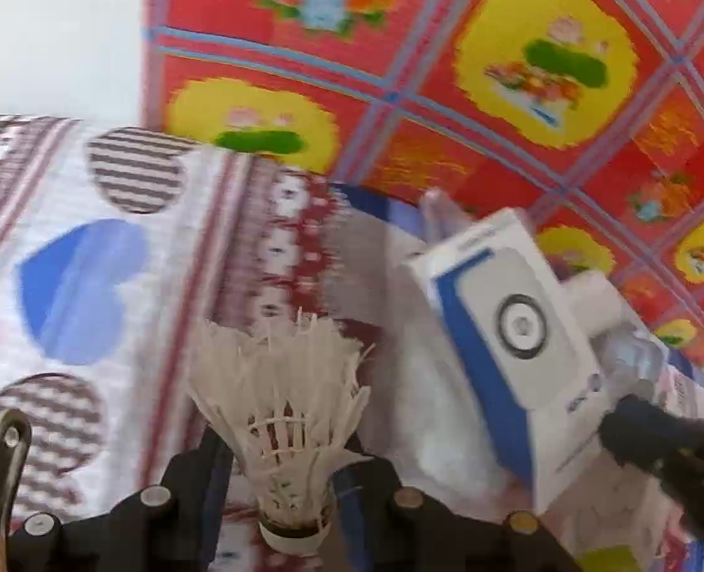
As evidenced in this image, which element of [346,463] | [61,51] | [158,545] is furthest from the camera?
[61,51]

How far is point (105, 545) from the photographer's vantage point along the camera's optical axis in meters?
0.05

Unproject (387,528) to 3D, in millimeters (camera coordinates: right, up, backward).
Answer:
(10, -51, -71)

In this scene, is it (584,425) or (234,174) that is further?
(234,174)

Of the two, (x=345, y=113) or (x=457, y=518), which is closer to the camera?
(x=457, y=518)

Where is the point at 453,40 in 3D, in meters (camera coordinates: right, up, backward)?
(0.062, 0.134, -0.180)

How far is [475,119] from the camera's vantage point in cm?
22.5

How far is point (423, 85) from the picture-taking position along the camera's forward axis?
0.679 feet

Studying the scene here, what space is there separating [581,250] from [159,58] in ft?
1.18

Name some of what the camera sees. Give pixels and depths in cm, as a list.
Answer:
- shuttlecock (287, 411): 10.3 cm
- heart-patterned cloth (71, 284): 15.5 cm

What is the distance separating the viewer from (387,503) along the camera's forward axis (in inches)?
3.04

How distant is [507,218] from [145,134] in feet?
0.74

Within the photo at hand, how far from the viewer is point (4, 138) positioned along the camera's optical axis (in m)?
0.17

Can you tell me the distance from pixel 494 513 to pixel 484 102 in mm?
238

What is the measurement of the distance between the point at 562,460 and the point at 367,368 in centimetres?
11.5

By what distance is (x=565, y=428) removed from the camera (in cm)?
16.6

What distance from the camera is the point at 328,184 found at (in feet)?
0.82

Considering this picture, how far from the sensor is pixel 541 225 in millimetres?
295
